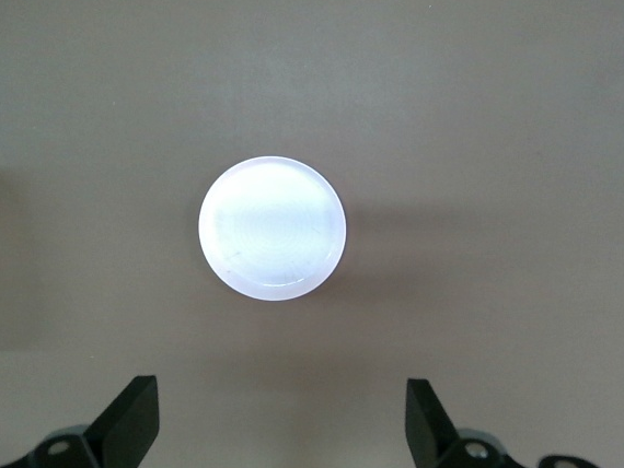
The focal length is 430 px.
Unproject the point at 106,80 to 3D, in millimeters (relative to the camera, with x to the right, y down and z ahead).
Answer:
(-252, -189, 517)

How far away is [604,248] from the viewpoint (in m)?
0.54

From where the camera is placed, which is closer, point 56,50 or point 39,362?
point 56,50

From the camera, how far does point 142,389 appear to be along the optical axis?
13.7 centimetres

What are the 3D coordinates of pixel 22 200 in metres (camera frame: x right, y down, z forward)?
(-0.379, -0.044, 0.550)

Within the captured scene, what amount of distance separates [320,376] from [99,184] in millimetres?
390

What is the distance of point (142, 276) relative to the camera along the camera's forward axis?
1.859 feet

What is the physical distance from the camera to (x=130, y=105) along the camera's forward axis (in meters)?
0.52

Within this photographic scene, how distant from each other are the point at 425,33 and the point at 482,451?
19.54 inches

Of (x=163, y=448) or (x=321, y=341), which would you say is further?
(x=163, y=448)

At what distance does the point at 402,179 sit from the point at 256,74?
21.9cm

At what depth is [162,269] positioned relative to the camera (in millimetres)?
564

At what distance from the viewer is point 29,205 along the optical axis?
1.809 feet

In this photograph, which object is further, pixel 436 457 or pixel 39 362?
pixel 39 362

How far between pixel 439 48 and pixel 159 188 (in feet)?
1.26

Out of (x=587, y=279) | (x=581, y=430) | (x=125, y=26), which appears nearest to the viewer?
(x=125, y=26)

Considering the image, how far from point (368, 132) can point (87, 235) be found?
0.39 m

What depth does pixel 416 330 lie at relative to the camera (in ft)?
1.87

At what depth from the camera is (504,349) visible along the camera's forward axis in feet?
1.87

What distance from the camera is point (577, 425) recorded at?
0.59 meters

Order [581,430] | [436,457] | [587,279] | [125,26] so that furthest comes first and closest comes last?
[581,430] > [587,279] > [125,26] > [436,457]

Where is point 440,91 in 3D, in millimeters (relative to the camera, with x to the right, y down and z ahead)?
(155, -172, 508)

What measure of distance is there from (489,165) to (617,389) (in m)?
0.36
